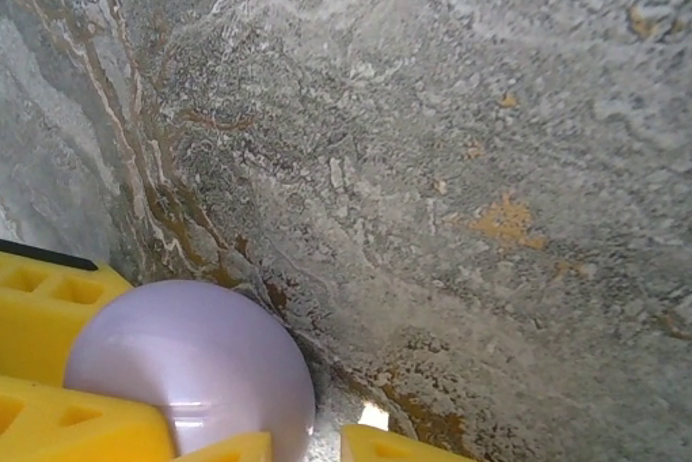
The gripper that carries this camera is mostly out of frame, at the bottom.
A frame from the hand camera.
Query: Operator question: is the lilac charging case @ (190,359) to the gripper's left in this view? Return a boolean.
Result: true
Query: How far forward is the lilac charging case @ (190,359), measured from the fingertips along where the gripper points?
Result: approximately 0.5 centimeters
